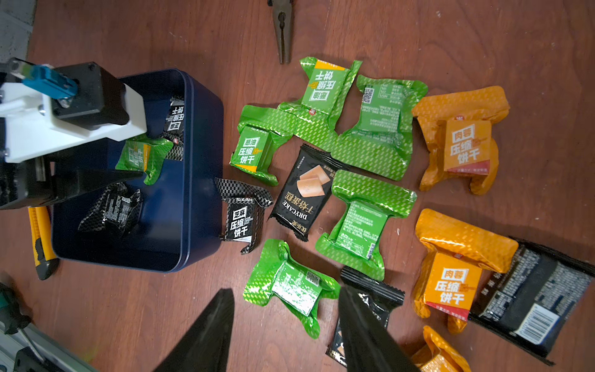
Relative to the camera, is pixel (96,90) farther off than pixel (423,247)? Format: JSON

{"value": false}

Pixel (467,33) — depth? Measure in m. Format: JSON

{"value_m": 0.187}

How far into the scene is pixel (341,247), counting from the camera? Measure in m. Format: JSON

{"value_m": 0.193}

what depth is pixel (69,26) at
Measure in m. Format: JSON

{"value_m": 0.332}

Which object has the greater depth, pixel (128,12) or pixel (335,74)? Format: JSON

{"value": "pixel (128,12)"}

